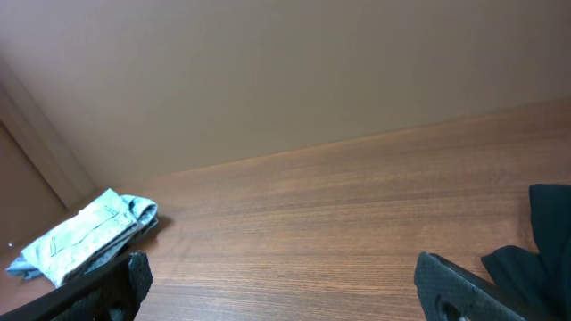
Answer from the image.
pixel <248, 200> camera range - 21 inches
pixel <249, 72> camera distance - 24 inches
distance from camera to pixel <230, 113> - 27 inches
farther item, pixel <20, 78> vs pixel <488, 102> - Pixel <20, 78>
